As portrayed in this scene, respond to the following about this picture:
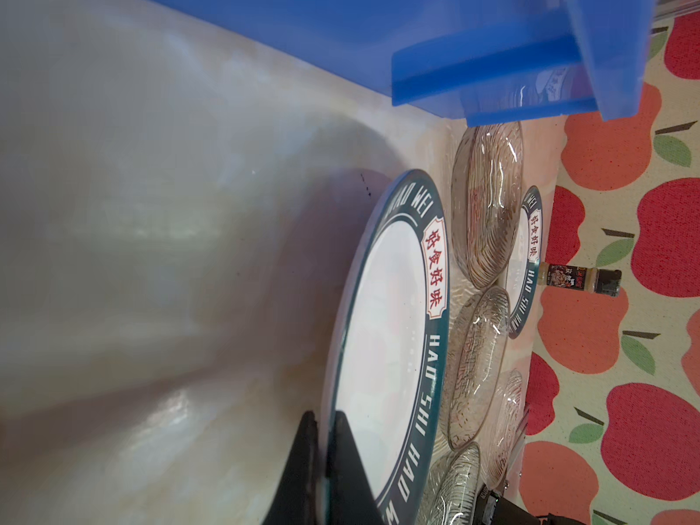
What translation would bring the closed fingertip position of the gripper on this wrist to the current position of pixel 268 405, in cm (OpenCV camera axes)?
(-2.6, 0.8, 3.0)

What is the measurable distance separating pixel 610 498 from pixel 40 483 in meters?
0.881

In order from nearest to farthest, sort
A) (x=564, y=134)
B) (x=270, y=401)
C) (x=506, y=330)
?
1. (x=270, y=401)
2. (x=506, y=330)
3. (x=564, y=134)

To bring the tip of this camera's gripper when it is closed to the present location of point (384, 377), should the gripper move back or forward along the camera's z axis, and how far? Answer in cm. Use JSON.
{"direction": "forward", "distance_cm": 8.2}

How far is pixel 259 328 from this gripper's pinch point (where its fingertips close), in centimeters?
4.1

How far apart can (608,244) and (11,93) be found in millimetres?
797

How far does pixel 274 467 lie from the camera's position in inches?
5.20

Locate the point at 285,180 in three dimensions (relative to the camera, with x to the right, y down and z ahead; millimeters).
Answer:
(-26, -30, 110)

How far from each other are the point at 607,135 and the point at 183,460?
813 millimetres

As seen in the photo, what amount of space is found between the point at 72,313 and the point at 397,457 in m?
0.176

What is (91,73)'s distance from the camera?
0.064m

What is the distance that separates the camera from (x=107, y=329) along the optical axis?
75 mm

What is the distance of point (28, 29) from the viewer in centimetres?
5.5

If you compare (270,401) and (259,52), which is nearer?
(259,52)

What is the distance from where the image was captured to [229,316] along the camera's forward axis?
103 mm

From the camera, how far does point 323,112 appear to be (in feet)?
0.396

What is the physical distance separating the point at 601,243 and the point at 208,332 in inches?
29.64

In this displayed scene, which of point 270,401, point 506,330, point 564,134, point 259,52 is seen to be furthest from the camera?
point 564,134

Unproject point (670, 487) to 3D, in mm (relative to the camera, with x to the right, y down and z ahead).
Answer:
(553, 366, 575)

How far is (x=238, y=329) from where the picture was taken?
0.107 meters

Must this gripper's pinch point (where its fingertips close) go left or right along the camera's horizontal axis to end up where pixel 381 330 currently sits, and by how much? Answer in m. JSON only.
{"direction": "right", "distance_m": 0.027}

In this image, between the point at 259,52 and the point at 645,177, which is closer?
the point at 259,52

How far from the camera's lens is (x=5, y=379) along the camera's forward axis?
6.1 centimetres

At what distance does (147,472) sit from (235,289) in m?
0.061

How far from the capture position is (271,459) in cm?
13.0

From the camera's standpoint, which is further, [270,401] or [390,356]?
[390,356]

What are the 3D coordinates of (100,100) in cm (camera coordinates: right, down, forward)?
(-6.2, -3.7, 6.6)
